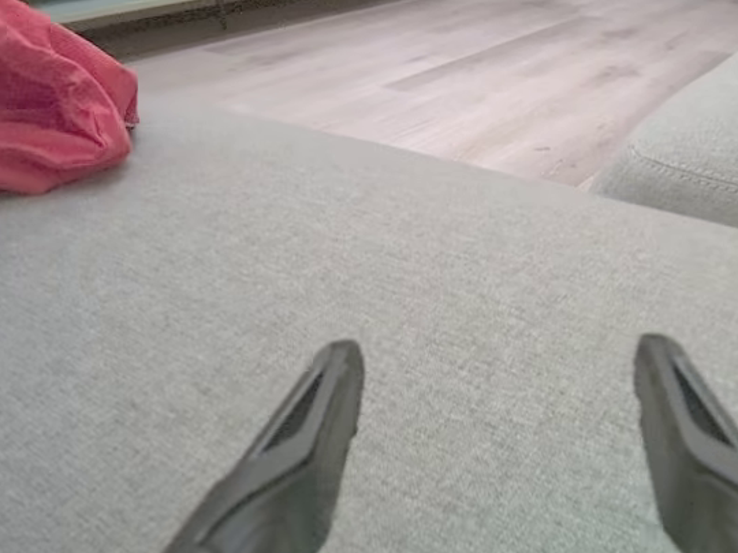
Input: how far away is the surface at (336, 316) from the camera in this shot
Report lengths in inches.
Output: Maybe 9 inches.
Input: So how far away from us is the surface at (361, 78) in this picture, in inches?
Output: Around 74 inches.
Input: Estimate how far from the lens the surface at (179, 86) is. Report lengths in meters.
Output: Its depth is about 1.89 meters.
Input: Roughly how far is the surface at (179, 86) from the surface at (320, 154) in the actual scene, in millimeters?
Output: That's roughly 1630 millimeters.
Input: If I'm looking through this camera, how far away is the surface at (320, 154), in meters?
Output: About 0.39 meters from the camera.
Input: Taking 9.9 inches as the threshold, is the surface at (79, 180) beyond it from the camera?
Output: yes
